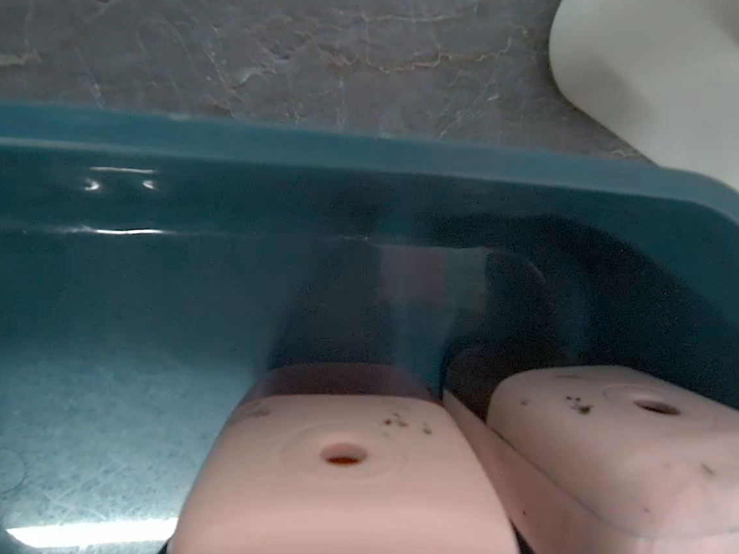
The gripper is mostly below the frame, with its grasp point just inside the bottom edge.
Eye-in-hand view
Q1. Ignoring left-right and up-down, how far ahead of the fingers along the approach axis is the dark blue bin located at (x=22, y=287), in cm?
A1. That'd be 4.2 centimeters.

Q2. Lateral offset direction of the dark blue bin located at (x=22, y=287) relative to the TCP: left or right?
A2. For the dark blue bin located at (x=22, y=287), it's left.

